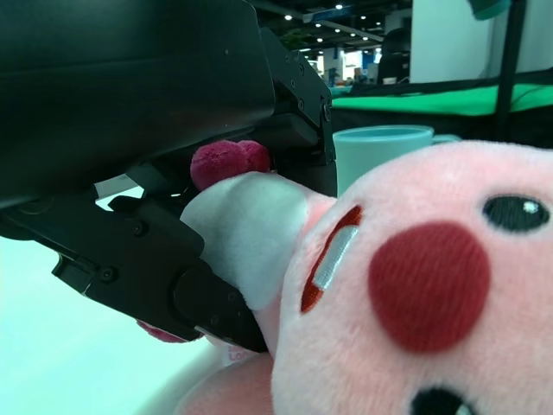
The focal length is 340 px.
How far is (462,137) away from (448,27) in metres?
1.631

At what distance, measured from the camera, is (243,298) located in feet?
0.325

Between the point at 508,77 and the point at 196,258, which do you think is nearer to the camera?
the point at 196,258

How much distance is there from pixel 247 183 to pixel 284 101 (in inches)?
1.22

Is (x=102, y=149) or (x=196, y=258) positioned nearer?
(x=102, y=149)

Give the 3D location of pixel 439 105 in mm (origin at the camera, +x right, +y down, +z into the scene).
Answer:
(326, -210, 702)

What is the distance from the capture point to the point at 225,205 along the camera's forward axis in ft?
0.353

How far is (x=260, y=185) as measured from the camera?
0.111 meters

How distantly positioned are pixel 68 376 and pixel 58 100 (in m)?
0.179

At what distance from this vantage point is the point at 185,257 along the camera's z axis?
0.299 feet

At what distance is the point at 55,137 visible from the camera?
54 mm

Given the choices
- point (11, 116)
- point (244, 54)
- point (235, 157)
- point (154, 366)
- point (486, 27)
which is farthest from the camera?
point (486, 27)

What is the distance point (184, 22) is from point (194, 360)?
6.53 inches

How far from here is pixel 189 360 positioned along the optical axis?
181 millimetres

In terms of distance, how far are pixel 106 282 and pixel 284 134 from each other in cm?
7.2

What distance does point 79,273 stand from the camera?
76 mm

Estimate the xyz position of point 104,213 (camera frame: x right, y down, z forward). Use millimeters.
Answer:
(-41, 1, 79)

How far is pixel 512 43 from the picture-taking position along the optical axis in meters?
0.605

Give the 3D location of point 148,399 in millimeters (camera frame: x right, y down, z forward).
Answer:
(-63, 91, 160)

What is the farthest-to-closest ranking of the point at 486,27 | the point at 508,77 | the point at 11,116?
the point at 486,27 → the point at 508,77 → the point at 11,116

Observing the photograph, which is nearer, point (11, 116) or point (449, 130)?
point (11, 116)

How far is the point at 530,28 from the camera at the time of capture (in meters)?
1.447
